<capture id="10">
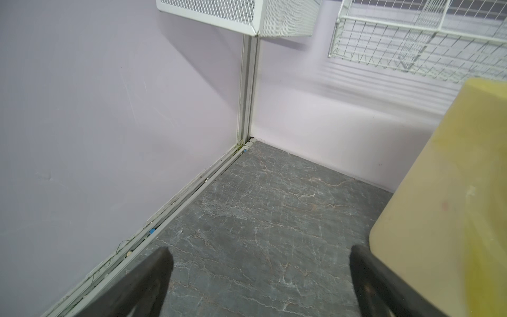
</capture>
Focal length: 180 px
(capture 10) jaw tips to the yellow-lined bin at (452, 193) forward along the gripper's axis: 82mm
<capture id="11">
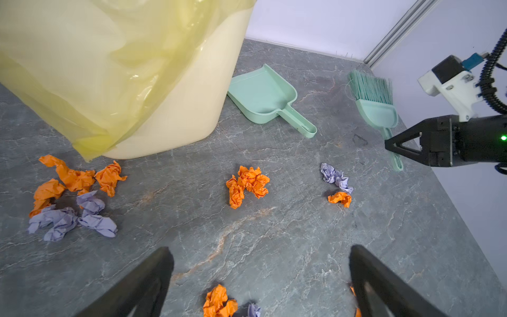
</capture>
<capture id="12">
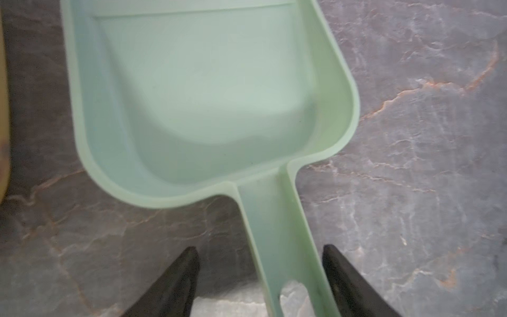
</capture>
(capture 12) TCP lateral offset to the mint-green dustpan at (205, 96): left by 31mm
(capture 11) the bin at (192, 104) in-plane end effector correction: left by 69mm / up by 46mm
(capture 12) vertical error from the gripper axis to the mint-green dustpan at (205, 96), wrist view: up by 68mm
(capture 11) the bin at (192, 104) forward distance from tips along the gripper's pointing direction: 143mm
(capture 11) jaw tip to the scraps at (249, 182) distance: 182mm
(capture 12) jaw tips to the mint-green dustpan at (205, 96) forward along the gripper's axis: 57mm
